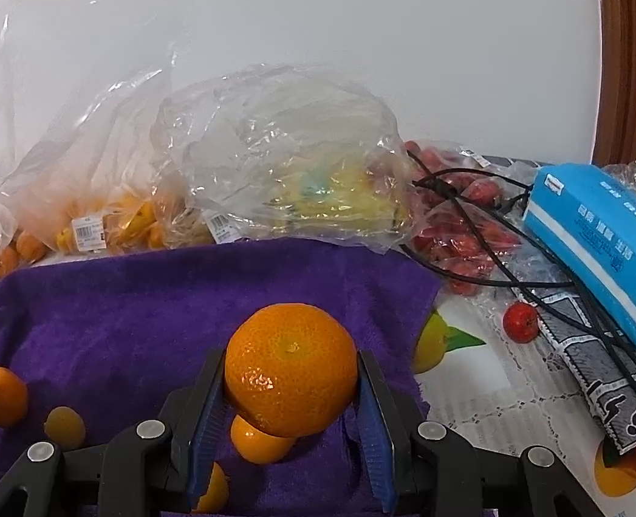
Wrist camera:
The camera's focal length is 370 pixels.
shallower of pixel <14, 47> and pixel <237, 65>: Pixel <14, 47>
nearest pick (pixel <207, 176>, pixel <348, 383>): Pixel <348, 383>
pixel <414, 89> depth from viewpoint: 15.3 in
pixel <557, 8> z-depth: 12.3 in
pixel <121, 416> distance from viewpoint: 7.7 in
